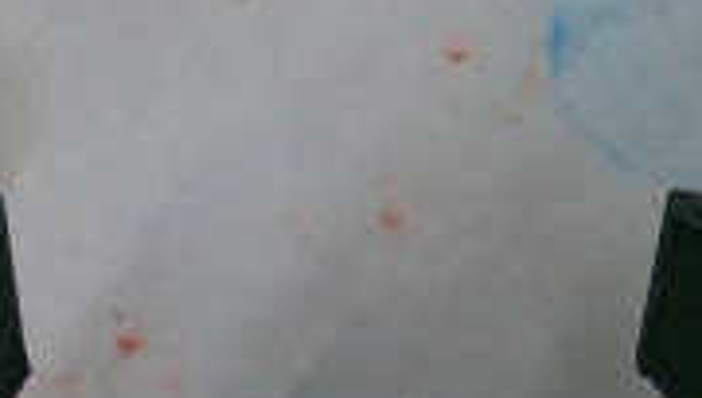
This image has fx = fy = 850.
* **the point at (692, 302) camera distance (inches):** 3
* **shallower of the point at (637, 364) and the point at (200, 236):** point at (637, 364)
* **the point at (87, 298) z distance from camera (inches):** 5
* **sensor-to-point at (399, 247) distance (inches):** 5
